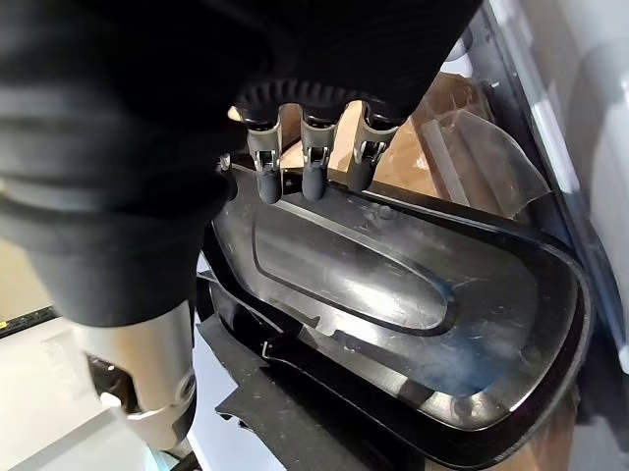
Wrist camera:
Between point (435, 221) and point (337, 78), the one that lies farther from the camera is point (435, 221).
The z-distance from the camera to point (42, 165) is 46 millimeters.
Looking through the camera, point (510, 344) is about 172 millimeters away.
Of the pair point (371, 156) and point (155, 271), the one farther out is point (371, 156).
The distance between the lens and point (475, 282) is 168 millimeters.
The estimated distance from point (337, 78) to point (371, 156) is 75 millimeters.
